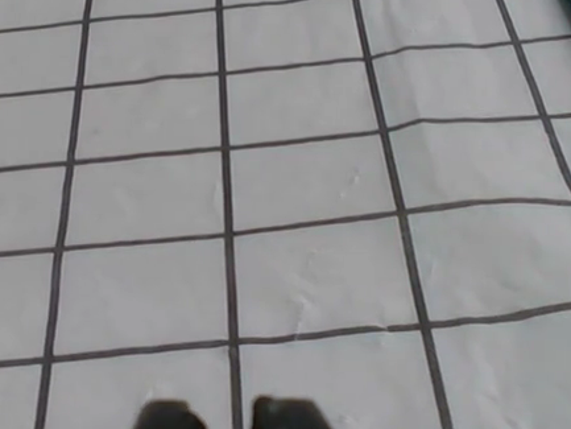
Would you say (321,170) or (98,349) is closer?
(98,349)

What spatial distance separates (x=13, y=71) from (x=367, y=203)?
13.6 cm

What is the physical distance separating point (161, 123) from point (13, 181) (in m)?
0.049

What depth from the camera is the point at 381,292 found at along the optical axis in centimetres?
30.5

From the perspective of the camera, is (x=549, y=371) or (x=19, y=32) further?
(x=19, y=32)

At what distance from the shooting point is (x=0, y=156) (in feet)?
1.176

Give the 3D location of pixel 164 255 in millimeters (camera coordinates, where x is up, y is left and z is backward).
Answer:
(-11, 33, -321)

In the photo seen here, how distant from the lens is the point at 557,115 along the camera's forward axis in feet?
1.163

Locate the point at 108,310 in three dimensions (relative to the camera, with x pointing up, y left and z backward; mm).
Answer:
(-25, 46, -307)

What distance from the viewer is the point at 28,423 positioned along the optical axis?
281 millimetres

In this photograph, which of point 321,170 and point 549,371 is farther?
point 321,170

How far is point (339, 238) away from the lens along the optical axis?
32.1cm

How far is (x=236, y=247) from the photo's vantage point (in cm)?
32.1

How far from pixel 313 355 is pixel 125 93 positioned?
0.420ft

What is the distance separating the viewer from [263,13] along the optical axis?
1.340 feet

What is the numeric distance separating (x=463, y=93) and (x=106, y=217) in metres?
0.115

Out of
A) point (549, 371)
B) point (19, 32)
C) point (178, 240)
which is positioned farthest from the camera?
point (19, 32)

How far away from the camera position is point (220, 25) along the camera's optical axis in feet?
1.328

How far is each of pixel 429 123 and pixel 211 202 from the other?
0.070 meters

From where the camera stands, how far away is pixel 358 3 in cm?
40.8

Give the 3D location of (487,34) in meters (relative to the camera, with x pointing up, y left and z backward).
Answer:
(0.058, -0.065, -0.388)

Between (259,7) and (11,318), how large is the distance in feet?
0.514

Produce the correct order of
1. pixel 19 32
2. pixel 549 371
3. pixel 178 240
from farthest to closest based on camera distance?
pixel 19 32
pixel 178 240
pixel 549 371
